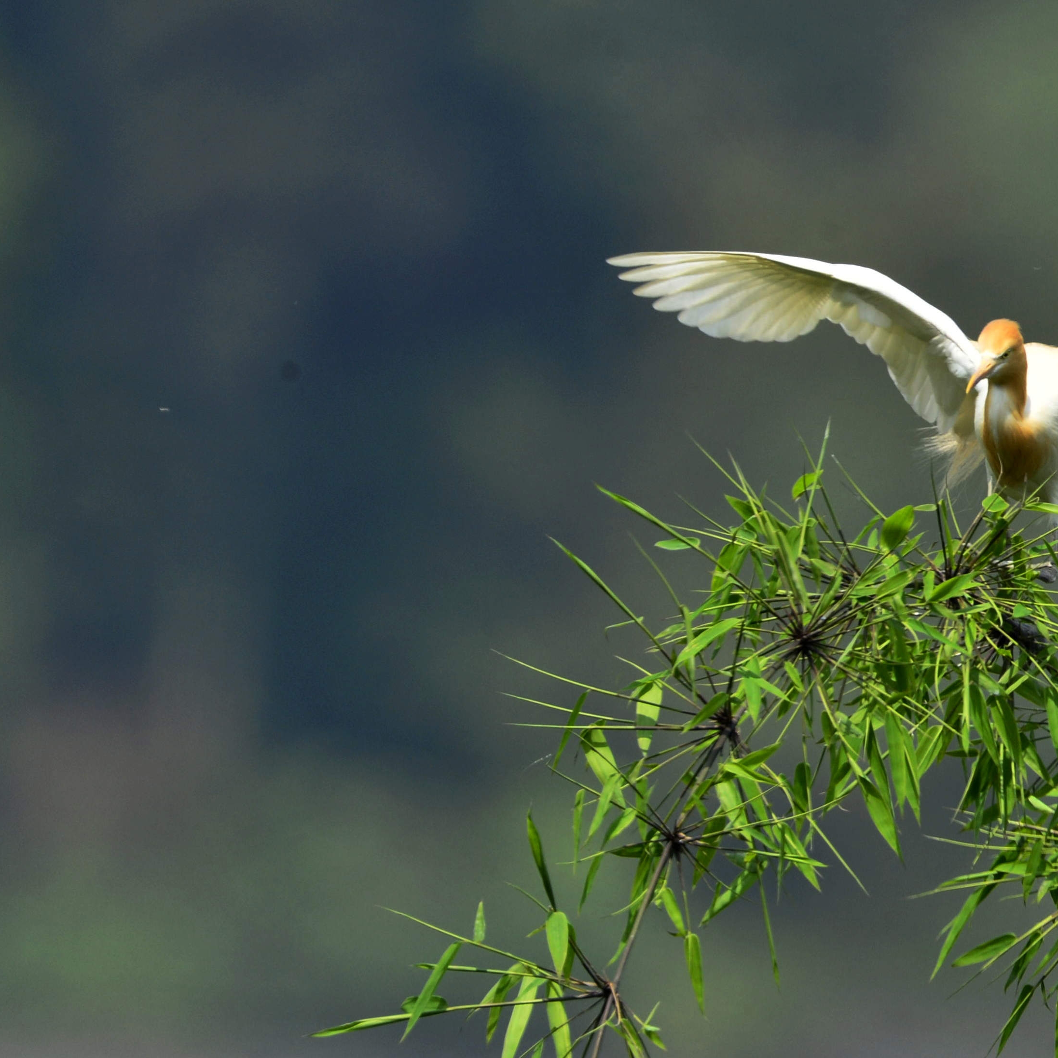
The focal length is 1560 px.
length (the green bamboo leaf at (x=538, y=859)): 0.11 m
depth to the green bamboo leaf at (x=538, y=859): 1.58 m
